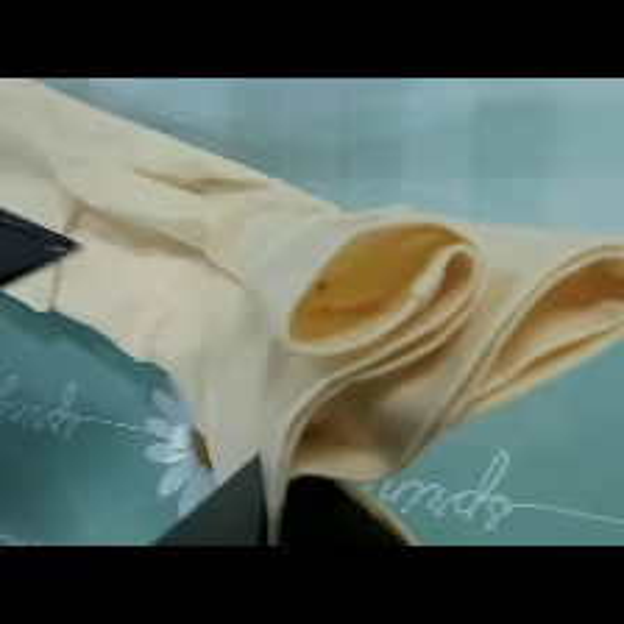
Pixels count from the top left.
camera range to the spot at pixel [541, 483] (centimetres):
33.8
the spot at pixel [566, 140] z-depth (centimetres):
32.1
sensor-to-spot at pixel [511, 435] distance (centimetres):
34.5
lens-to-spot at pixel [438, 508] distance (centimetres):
36.2
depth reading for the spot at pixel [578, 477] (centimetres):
33.1
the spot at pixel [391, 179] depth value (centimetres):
36.5
